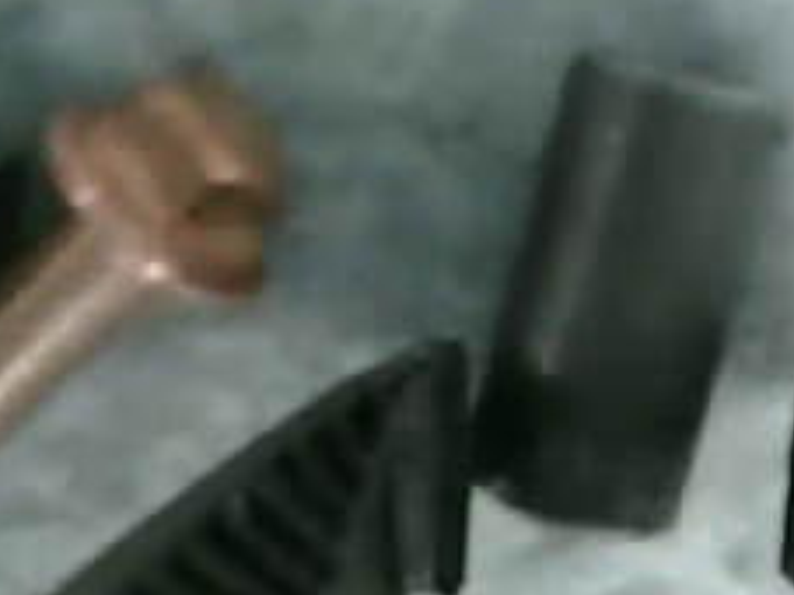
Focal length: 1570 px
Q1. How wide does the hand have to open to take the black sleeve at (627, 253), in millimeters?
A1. Roughly 17 mm.

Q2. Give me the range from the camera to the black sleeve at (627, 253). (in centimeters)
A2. 12 cm.

